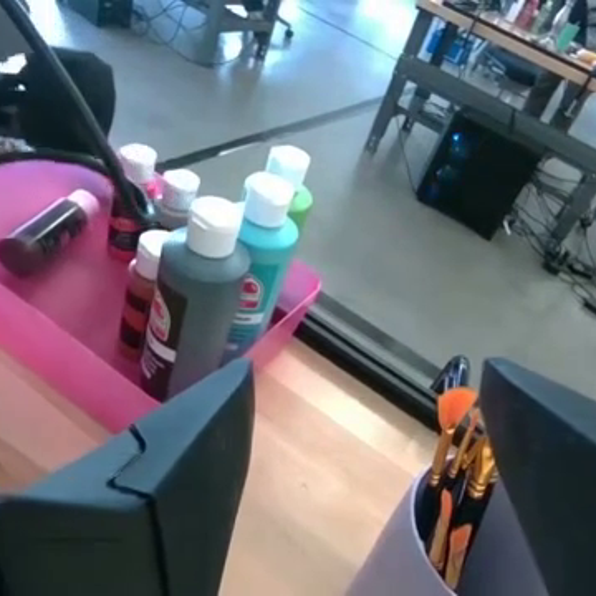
Operator: Which way would a fan aimed from the dark bottle at (x=25, y=250) at the blue bottle at (x=269, y=239) push the air, left or right as seen by the camera?
Robot: right
Operator: If the picture were rotated 90 degrees to the right, would the dark bottle at (x=25, y=250) sit above or below the blue bottle at (x=269, y=239)?
Robot: above
Operator: Compared with the left side of the image, does the right side show less or more of the pink tray at (x=58, y=297)?
Robot: less
Operator: Which direction, left or right, would a camera pan that heads toward the pink tray at (x=58, y=297)?
Robot: left
